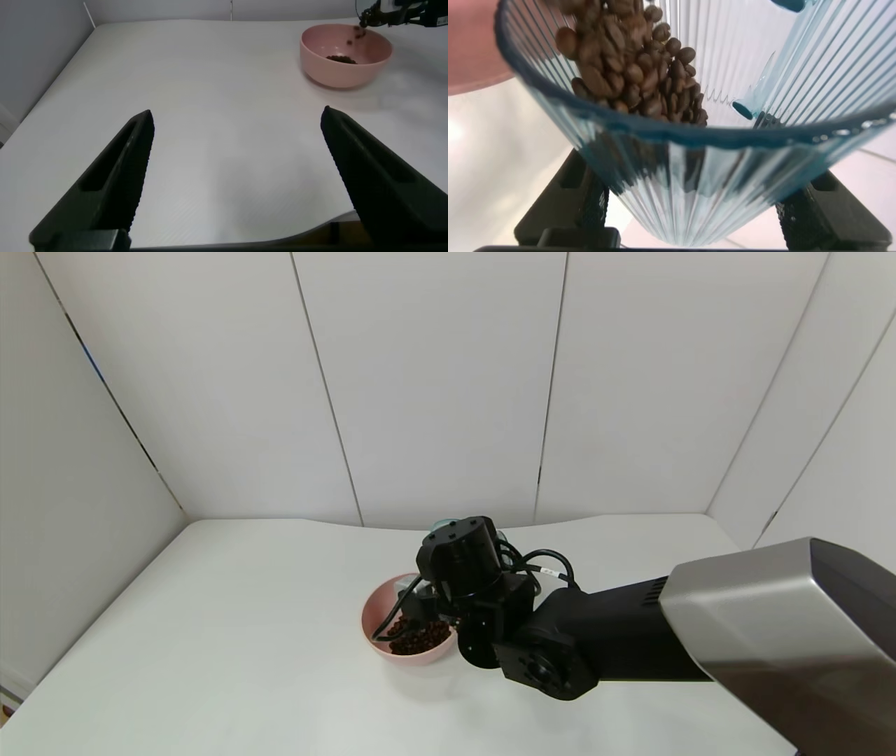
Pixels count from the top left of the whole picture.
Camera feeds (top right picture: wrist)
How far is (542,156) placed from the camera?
224 mm

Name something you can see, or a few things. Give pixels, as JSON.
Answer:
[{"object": "tilted cup", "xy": [728, 140]}]

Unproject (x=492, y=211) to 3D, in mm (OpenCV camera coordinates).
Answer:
(-152, 70, 192)

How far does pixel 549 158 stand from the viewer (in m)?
0.233

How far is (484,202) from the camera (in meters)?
0.182

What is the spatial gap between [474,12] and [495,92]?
0.075 m

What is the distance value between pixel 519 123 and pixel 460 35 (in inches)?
4.33

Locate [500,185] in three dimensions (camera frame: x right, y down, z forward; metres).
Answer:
(-0.143, 0.048, 0.190)

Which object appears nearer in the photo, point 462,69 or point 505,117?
point 462,69

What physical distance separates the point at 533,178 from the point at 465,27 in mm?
169

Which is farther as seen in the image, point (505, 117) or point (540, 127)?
point (540, 127)

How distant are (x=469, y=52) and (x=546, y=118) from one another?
134 millimetres

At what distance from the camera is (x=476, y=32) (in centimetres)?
9.0

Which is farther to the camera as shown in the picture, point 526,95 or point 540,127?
point 540,127

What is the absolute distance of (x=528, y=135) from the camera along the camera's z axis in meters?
0.197

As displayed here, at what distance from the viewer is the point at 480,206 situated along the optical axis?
0.586 feet

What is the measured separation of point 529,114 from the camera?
7.45 inches

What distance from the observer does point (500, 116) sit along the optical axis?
16.6cm
